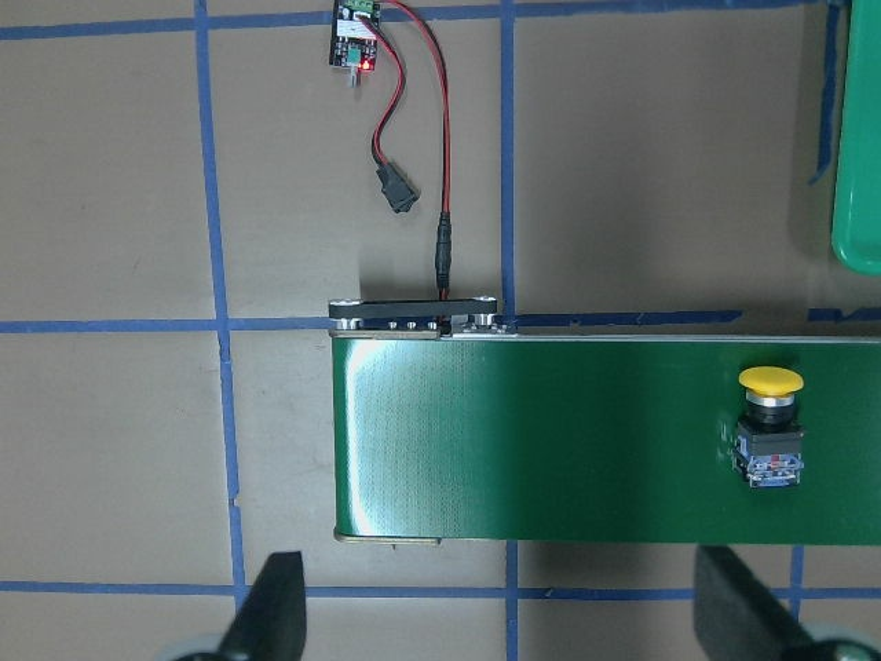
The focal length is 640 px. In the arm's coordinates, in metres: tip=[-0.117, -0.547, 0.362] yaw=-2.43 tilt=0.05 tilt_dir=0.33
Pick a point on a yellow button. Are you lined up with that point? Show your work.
Yellow button: pixel (768, 382)
Spot straight below the gripper: (483, 373)
Offset right in the picture ≈ 0.193 m
Offset up in the picture ≈ -0.006 m
Picture right, in the arm's axes = (cos(yaw), sin(yaw)) = (cos(-2.43), sin(-2.43)) = (-0.757, -0.653)
Picture up, in the arm's axes = (-sin(yaw), cos(yaw)) = (0.653, -0.757)
Move = offset right × picture right + offset up × picture up = 0.193 × (-0.757, -0.653) + (-0.006) × (0.653, -0.757) = (-0.150, -0.121) m
Goal = tip + move = (-0.117, -0.547) + (-0.150, -0.121) = (-0.267, -0.668) m
Distance to move = √((-0.150)² + (-0.121)²) = 0.193 m
Lined up (within 0.02 m)? 0.193 ≥ 0.02, so no
